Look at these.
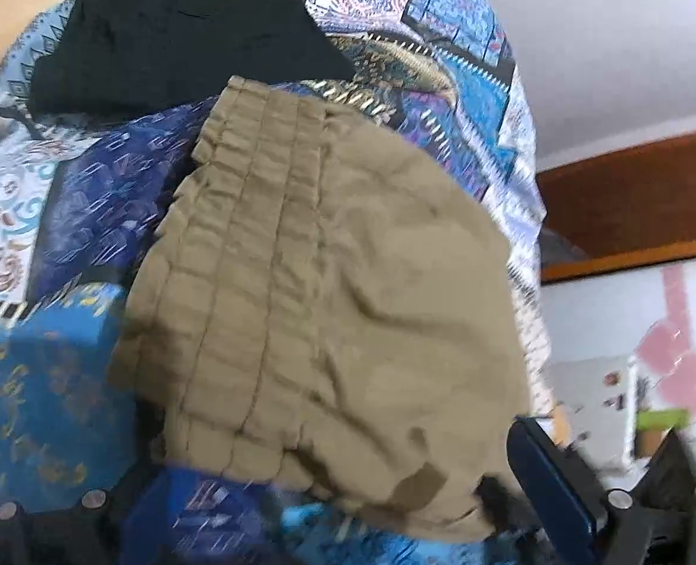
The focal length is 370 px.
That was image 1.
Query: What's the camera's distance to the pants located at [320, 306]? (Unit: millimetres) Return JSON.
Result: {"answer_mm": 125}
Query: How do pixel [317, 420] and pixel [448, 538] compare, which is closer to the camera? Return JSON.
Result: {"answer": "pixel [317, 420]"}
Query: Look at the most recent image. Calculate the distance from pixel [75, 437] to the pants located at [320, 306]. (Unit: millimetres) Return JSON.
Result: {"answer_mm": 97}
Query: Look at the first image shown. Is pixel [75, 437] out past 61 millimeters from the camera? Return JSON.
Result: {"answer": true}
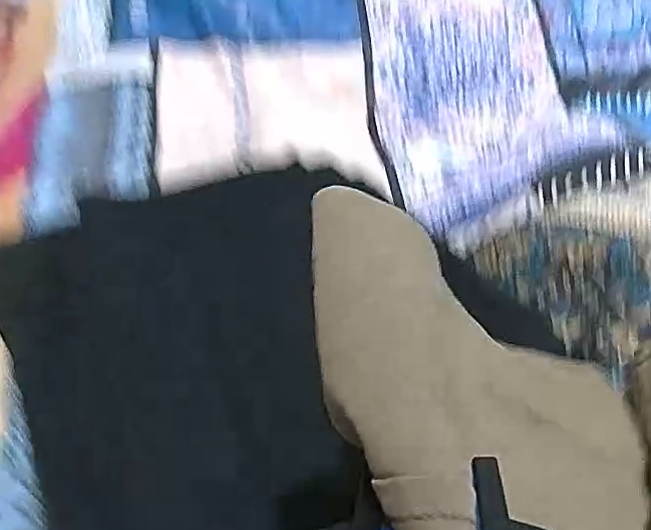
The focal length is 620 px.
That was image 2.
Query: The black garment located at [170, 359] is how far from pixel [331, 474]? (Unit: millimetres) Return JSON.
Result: {"answer_mm": 97}
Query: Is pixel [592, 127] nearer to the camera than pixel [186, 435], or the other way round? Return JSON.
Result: {"answer": "pixel [186, 435]"}
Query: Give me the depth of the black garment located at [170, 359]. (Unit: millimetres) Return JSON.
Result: {"answer_mm": 293}
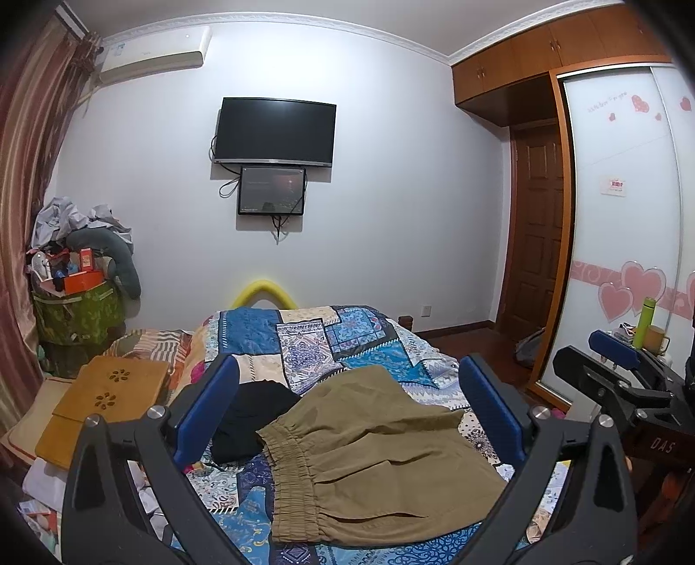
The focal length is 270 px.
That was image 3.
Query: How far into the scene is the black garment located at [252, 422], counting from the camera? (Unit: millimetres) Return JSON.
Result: {"answer_mm": 513}
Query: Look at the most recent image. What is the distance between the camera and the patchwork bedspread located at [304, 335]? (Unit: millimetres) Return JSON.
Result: {"answer_mm": 892}
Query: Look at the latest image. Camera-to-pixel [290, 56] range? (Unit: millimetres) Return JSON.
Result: {"answer_mm": 1297}
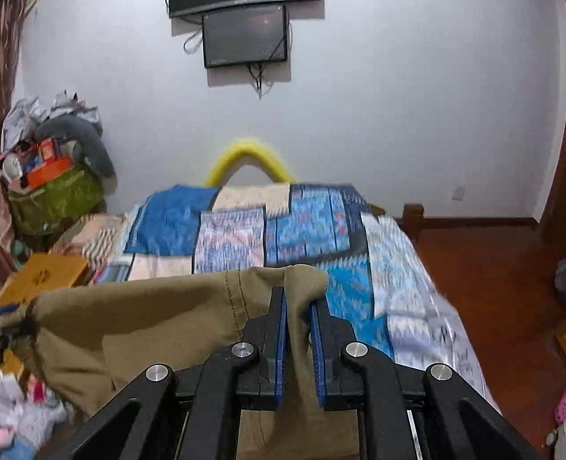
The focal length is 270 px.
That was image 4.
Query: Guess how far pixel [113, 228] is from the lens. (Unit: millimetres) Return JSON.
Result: {"answer_mm": 876}
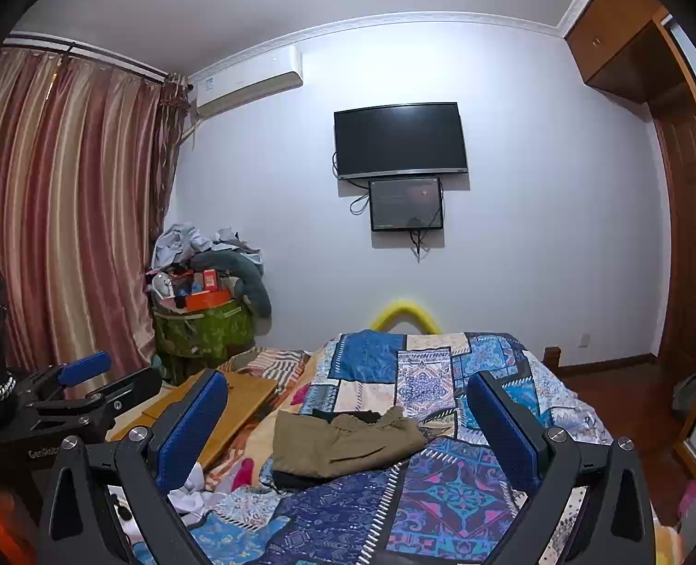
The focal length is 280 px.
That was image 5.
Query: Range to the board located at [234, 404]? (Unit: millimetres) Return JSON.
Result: {"answer_mm": 744}
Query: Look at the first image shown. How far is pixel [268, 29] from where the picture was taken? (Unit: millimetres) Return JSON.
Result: {"answer_mm": 278}
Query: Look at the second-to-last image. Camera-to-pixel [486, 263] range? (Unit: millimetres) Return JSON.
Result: {"answer_mm": 1244}
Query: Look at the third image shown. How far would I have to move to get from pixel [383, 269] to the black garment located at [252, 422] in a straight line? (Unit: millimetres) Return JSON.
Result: {"answer_mm": 1492}
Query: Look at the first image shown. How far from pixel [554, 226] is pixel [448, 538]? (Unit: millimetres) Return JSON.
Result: {"answer_mm": 2281}
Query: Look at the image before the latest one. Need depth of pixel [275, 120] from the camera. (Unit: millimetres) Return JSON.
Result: {"answer_mm": 1293}
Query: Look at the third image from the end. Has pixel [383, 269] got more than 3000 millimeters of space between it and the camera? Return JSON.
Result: {"answer": false}
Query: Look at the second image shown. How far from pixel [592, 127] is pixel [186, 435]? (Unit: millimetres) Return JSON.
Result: {"answer_mm": 316}
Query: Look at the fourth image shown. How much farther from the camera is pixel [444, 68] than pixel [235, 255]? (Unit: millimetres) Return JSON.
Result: {"answer_mm": 444}
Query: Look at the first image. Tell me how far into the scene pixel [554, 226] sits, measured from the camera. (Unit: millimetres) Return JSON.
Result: {"answer_mm": 1989}
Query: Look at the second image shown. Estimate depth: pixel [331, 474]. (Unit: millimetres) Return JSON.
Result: {"answer_mm": 254}
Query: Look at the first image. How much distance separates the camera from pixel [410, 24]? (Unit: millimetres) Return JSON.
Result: {"answer_mm": 471}
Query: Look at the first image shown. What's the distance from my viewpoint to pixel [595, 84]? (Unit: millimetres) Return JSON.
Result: {"answer_mm": 1373}
